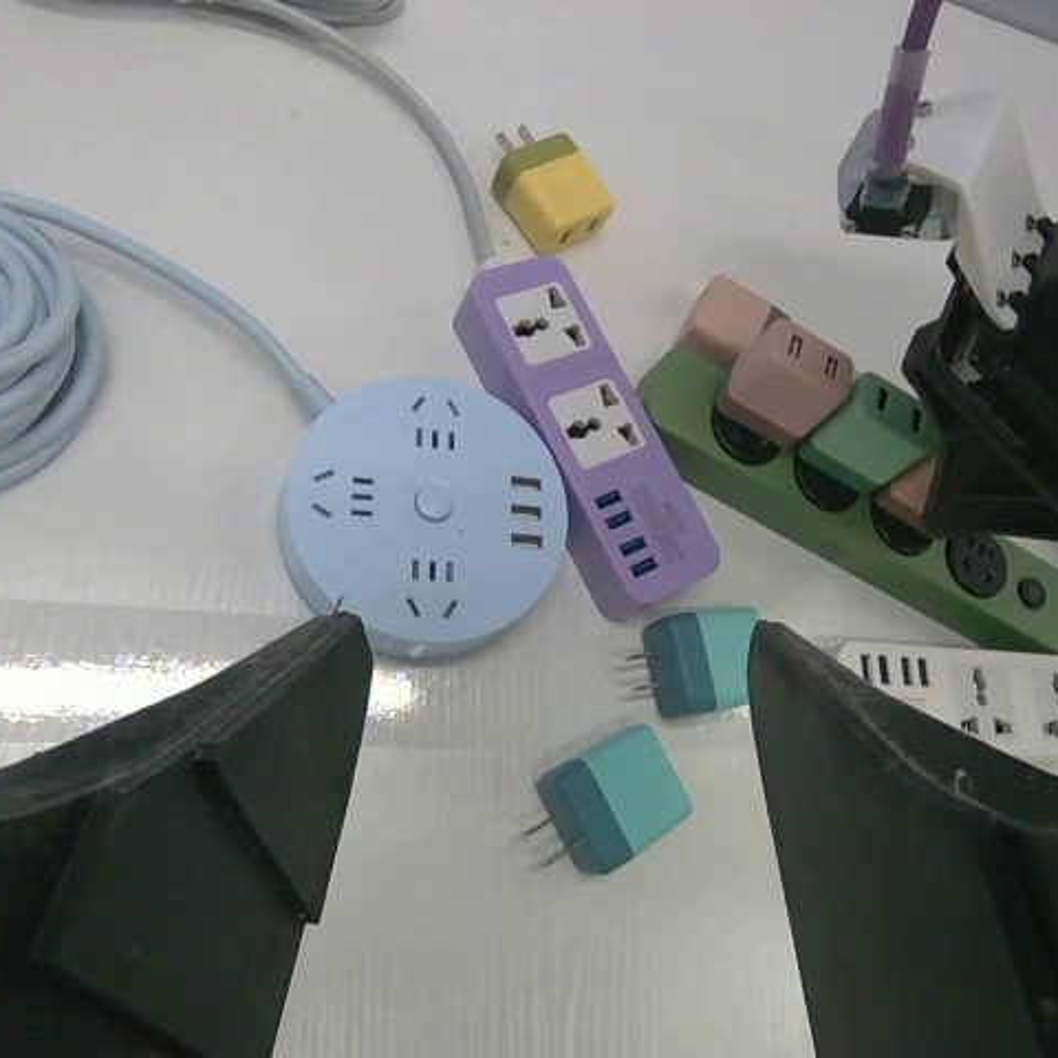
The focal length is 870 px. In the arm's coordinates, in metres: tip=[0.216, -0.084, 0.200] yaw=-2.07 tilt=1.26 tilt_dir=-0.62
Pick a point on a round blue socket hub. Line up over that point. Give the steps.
Round blue socket hub: at (422, 508)
Spot straight below the gripper: (386, 746)
Offset right in the picture ~ 0.002 m
Offset up in the picture ~ 0.084 m
Picture right, in the arm's axes = (cos(yaw), sin(yaw)) = (cos(-2.07), sin(-2.07)) = (-0.479, -0.878)
Picture up, in the arm's axes = (-sin(yaw), cos(yaw)) = (0.878, -0.479)
Move = offset right * picture right + offset up * picture up = 0.002 * (-0.479, -0.878) + 0.084 * (0.878, -0.479) = (0.073, -0.042) m
Target = tip + move = (0.216, -0.084) + (0.073, -0.042) = (0.289, -0.126) m
Length of the move = sqrt(0.073**2 + (-0.042)**2) = 0.084 m
Lined up before moving (within 0.02 m)? 0.084 >= 0.02, so no
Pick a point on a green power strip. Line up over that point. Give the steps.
Green power strip: at (1026, 591)
Spot straight below the gripper: (386, 746)
Offset right in the picture ~ 0.299 m
Offset up in the picture ~ 0.085 m
Picture right, in the arm's axes = (cos(yaw), sin(yaw)) = (cos(-2.07), sin(-2.07)) = (-0.479, -0.878)
Picture up, in the arm's axes = (-sin(yaw), cos(yaw)) = (0.878, -0.479)
Move = offset right * picture right + offset up * picture up = 0.299 * (-0.479, -0.878) + 0.085 * (0.878, -0.479) = (-0.069, -0.303) m
Target = tip + move = (0.216, -0.084) + (-0.069, -0.303) = (0.147, -0.387) m
Length of the move = sqrt((-0.069)**2 + (-0.303)**2) = 0.311 m
Lined up before moving (within 0.02 m)? 0.311 >= 0.02, so no
